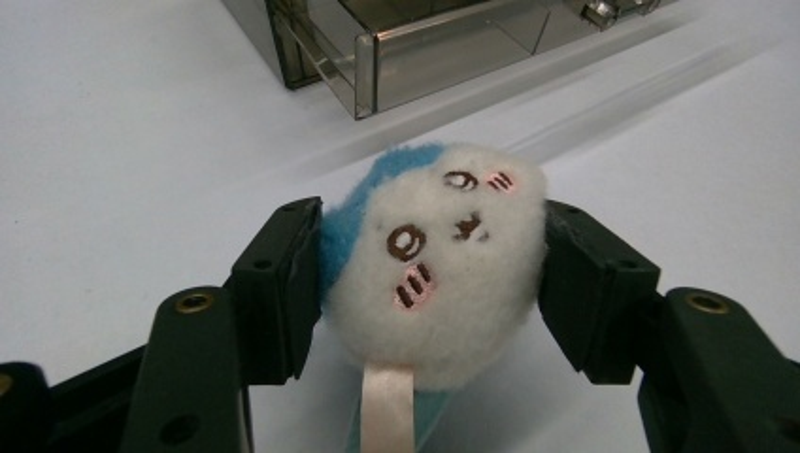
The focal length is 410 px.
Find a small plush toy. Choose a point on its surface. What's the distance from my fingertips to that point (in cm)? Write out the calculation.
Where the fingertips would meet: pixel (435, 253), depth ≈ 11.4 cm
Small plush toy: pixel (431, 250), depth ≈ 7.5 cm
Ahead = object depth - fingertip depth = 7.5 - 11.4 = -3.9 cm
Right of the fingertips ≈ -0.4 cm
Down from the fingertips ≈ -0.3 cm
Total distance = sqrt(ahead^2 + right^2 + down^2) = sqrt((-3.9)^2 + (-0.4)^2 + (-0.3)^2) = 3.9 cm
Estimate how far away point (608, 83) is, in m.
0.205
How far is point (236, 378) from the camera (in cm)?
5.3
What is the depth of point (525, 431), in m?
0.112
